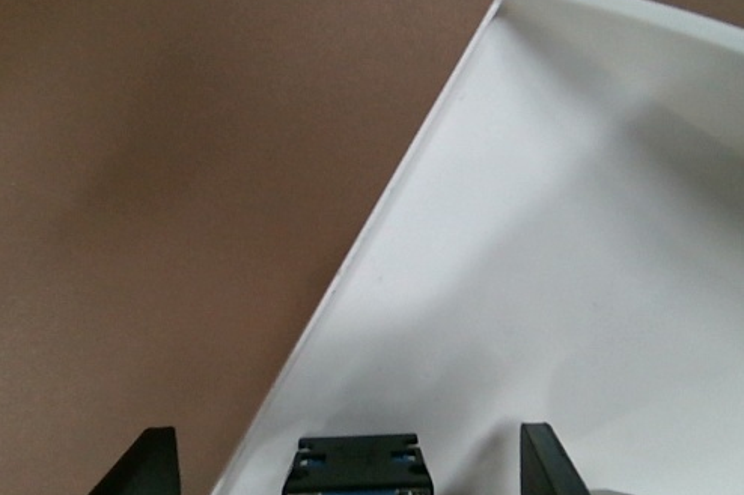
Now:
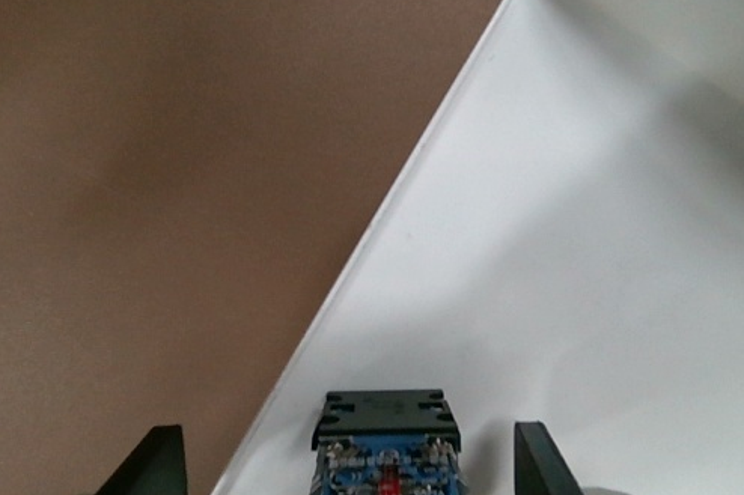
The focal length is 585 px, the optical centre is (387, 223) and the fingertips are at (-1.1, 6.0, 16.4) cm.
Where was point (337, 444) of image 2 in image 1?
out of view
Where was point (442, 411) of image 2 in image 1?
[414, 461]
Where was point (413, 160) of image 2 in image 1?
[388, 193]
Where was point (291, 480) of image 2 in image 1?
out of view
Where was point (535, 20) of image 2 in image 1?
[504, 55]
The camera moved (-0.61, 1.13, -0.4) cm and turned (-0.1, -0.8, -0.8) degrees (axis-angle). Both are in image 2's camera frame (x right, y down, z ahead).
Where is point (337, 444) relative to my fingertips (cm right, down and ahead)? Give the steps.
Same point in image 1: out of view, so can't triangulate
Depth by eye ≈ 14.0 cm
Right of the camera = (x − centre x) × depth ÷ focal length = (337 − 387) × 14.0 ÷ 585 = -1.2 cm
Down from the camera = (y − centre y) × depth ÷ focal length = (444 − 223) × 14.0 ÷ 585 = 5.3 cm
From the fingertips = (right, down, depth) − fingertips = (-1.2, 5.3, 14.0) − (-1.1, 6.0, 16.4) = (-0.1, -0.7, -2.4) cm
Between the fingers? yes
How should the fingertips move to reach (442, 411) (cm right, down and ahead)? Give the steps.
Same point in image 1: (414, 461)
Lens distortion: small
Without the rotation = (414, 461) rotated by (0.1, 0.8, 0.8) degrees = (419, 460)
Parallax in y = 460 − 411 = 49 px
Pixels from centre = 460 − 223 = 237 px
Depth = (focal length × move down − pixels from centre × move ahead) ÷ parallax = (585 × 1.13 − 237 × (-0.4)) ÷ 49 = (661.05 − (-94.8)) ÷ 49 = 755.85 ÷ 49 = 15.4 cm
Right of the camera = (x − centre x) × depth ÷ focal length = (442 − 387) × 15.4 ÷ 585 = 1.4 cm
Down from the camera = (y − centre y) × depth ÷ focal length = (411 − 223) × 15.4 ÷ 585 = 4.9 cm
From the fingertips = (right, down, depth) − fingertips = (1.4, 4.9, 15.4) − (-1.1, 6.0, 16.4) = (2.5, -1.1, -1.0) cm
Between the fingers? maybe
